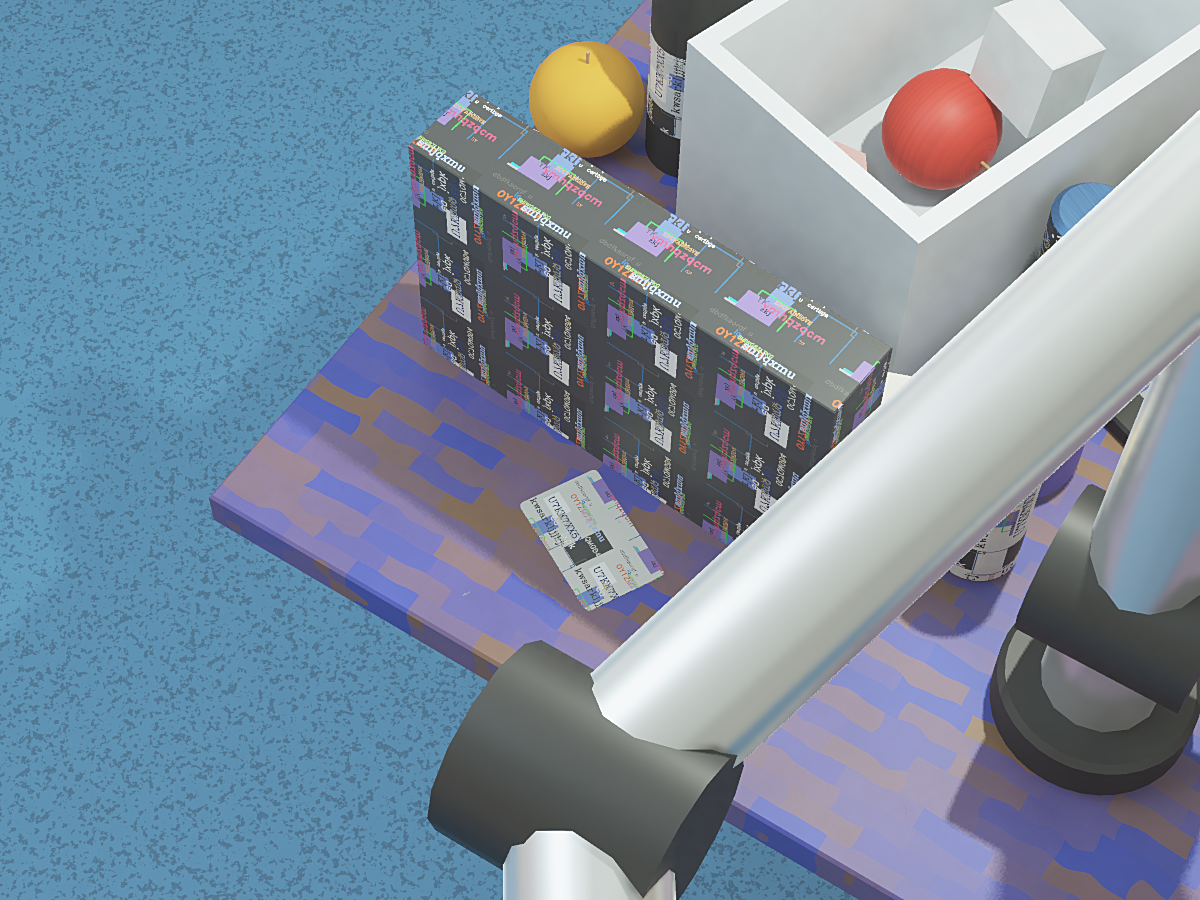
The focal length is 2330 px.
### So how far is the block at pixel (1036, 63) from the box at pixel (628, 322)? In feet, please.
1 ft

### Depth to the box at pixel (628, 322), please. In feet, please.
4 ft

### What's the range from the camera to the card at pixel (591, 540)? In feet, please.
5 ft

### distance camera the block at pixel (1036, 63)
In feet, please.
5 ft

### Tell me the distance between the camera and the point at (737, 526). In feet, please.
5 ft

### Please compute the straight-line distance between the card at pixel (591, 540) and the point at (1069, 669). In feet, please.
1 ft

### I want to know how far the point at (737, 526) is from the point at (906, 136). In feet, please.
1 ft

